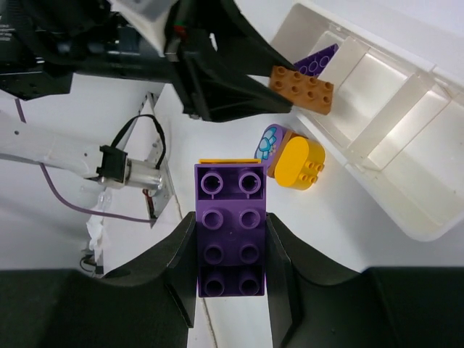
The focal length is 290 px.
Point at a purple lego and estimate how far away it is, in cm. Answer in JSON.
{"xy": [231, 217], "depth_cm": 12.5}
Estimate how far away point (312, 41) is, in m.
0.369
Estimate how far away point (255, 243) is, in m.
0.127
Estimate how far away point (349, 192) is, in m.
0.304
